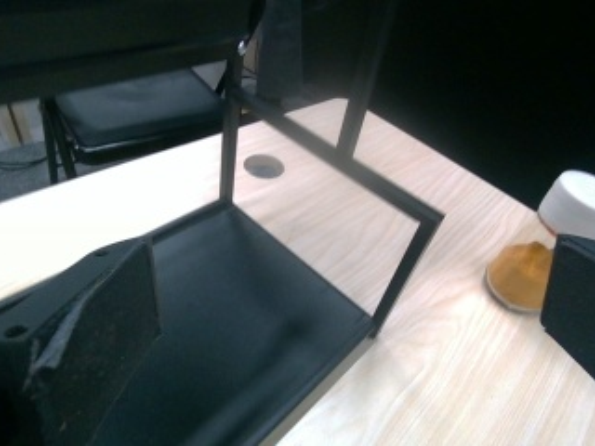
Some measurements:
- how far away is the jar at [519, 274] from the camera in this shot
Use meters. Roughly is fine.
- 0.33 metres.
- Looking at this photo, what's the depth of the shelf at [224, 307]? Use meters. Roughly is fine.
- 0.31 metres.
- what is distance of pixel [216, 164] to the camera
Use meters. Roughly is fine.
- 0.45 metres.
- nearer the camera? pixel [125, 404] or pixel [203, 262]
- Pixel [125, 404].
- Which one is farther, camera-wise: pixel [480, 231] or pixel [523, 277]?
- Pixel [480, 231].
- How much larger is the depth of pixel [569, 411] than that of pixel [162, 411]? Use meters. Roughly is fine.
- 0.04 metres.
